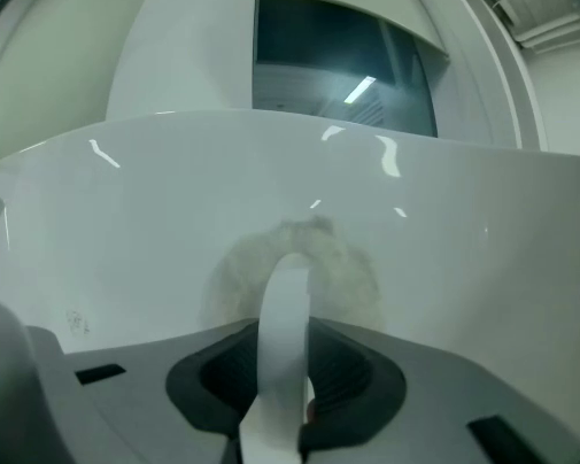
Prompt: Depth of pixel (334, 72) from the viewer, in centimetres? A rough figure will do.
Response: The camera is 71 centimetres from pixel (334, 72).

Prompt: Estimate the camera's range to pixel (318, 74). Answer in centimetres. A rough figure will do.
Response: It's about 70 centimetres away.

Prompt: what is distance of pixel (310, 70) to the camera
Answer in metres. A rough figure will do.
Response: 0.69 metres or so.

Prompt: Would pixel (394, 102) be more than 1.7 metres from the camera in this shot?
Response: No

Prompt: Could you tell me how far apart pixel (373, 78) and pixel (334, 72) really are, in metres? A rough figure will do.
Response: Around 0.24 metres, point to point.

